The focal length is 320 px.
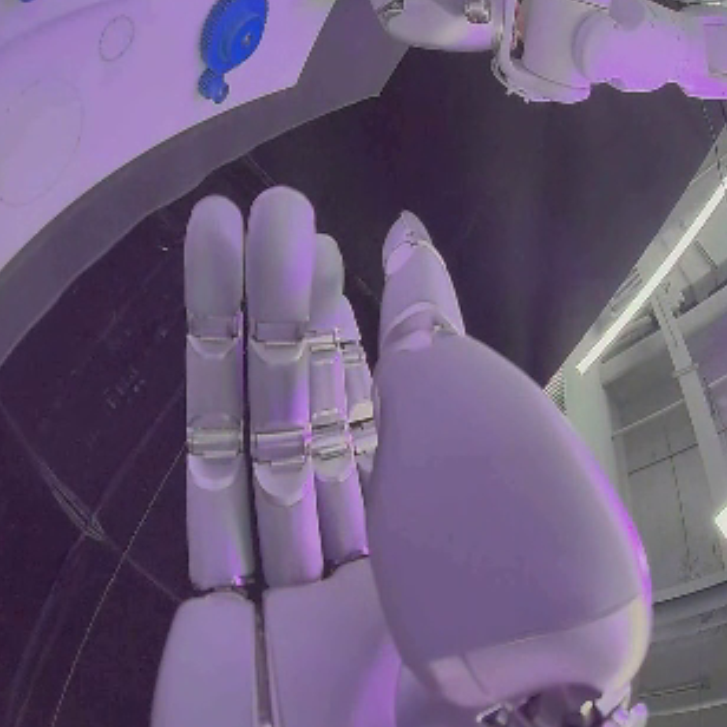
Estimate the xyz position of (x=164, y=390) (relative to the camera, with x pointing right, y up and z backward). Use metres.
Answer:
(-0.475, -0.050, -0.691)

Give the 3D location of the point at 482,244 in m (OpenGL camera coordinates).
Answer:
(0.421, 0.349, -1.062)

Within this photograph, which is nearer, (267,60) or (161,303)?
(267,60)

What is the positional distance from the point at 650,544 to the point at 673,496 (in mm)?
374

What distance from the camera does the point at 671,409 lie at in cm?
185.7

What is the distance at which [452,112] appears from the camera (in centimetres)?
85.4

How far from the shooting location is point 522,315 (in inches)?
46.69

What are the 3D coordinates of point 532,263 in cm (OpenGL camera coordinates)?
(63.3, 31.2, -107.4)

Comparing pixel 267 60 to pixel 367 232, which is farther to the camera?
pixel 367 232

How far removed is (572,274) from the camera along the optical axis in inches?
42.29

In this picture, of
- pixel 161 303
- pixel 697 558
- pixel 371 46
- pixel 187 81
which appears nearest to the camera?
pixel 187 81

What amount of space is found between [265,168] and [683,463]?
3.163 metres

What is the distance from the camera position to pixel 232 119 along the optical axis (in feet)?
0.976

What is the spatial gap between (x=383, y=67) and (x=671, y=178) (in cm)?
122.9

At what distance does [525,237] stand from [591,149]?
371 mm

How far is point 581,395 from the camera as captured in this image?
82.01 inches

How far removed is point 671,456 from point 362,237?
9.116 feet

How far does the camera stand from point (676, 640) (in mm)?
1059

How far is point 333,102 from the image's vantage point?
51.5 centimetres

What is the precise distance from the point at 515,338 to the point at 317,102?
109.9cm

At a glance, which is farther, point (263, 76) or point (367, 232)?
point (367, 232)

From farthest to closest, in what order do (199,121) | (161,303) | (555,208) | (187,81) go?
(555,208) → (161,303) → (199,121) → (187,81)

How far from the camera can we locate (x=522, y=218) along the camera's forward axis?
99.7 cm
